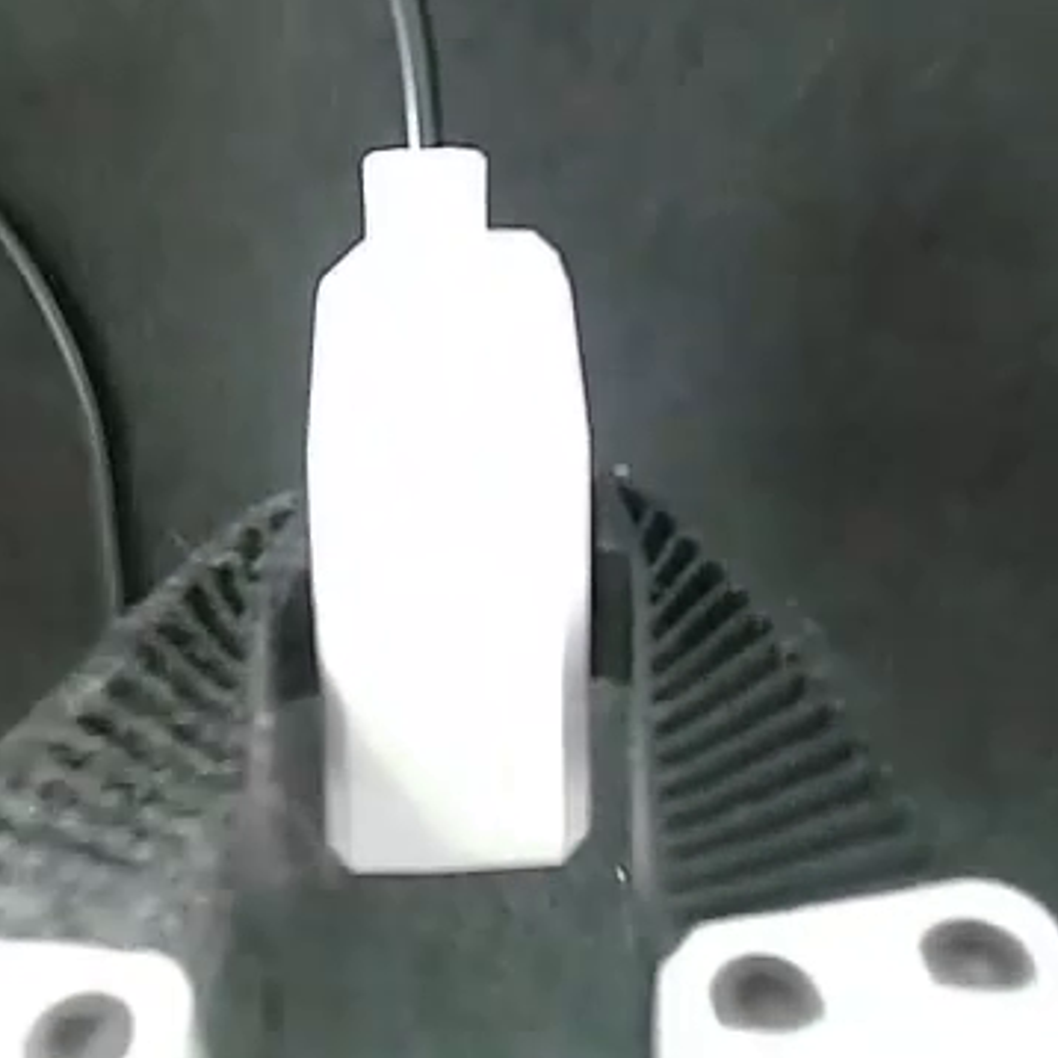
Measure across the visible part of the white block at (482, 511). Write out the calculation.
Actual size: about 2.4 cm
Edges: (308, 511), (589, 511)
Size in pixels = 589 - 308 = 281 px
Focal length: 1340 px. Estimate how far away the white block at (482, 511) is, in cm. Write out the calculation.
Depth = focal length * actual size / size in pixels = 1340 * 2.4 / 281 = 11.4 cm
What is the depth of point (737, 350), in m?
0.183
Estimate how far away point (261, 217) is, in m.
0.199
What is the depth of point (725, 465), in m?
0.183
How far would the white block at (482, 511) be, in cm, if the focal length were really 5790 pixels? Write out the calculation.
Depth = focal length * actual size / size in pixels = 5790 * 2.4 / 281 = 49.5 cm
